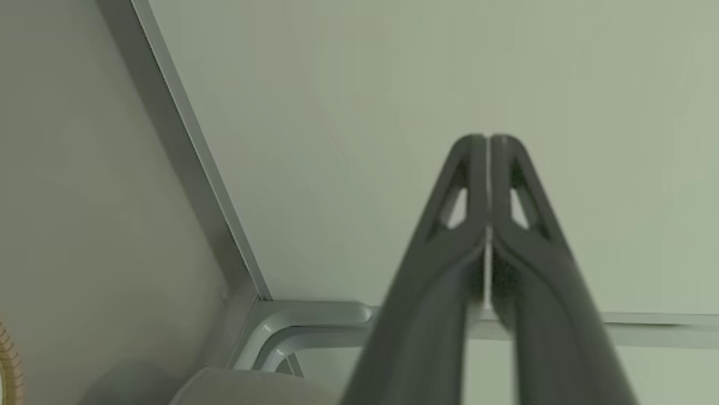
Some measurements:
pixel (55, 24) camera distance: 66.6 cm
pixel (119, 375) camera distance: 79.7 cm
pixel (245, 218) camera distance: 88.3 cm
pixel (236, 179) camera distance: 83.4 cm
pixel (278, 366) camera distance: 107.4 cm
